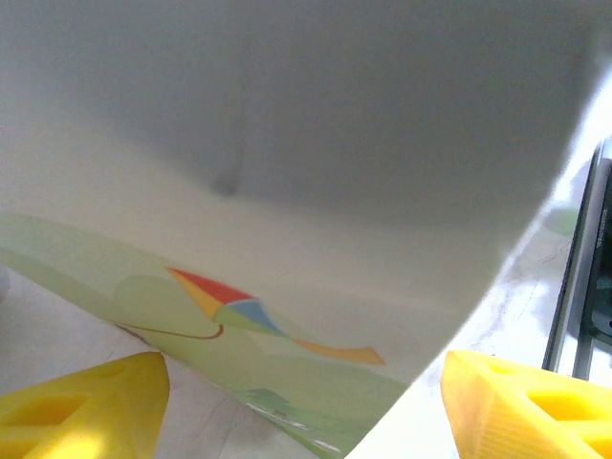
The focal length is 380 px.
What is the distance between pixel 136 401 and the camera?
0.08 meters

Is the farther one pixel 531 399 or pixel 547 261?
pixel 547 261

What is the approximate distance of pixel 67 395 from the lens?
0.07 meters

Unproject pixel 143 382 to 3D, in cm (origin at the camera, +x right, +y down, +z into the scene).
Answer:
(-3.4, 3.3, 8.1)

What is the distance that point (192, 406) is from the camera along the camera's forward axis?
0.24 metres

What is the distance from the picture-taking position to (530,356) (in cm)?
25.8

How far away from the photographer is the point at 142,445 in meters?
0.08

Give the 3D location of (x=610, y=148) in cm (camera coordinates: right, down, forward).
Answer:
(30.7, -8.1, 36.9)

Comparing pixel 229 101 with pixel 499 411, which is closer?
pixel 229 101

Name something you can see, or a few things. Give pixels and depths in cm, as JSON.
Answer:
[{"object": "bag", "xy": [315, 143], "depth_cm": 3.1}]

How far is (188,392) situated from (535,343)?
0.797 ft

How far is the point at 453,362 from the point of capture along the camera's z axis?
3.44 inches

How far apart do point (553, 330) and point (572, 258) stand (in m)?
0.07

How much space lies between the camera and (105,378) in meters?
0.08

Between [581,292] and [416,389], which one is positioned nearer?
[416,389]

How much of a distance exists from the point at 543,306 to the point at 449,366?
0.787 ft

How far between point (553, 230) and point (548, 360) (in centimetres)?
11.6

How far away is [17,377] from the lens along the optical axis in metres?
0.26
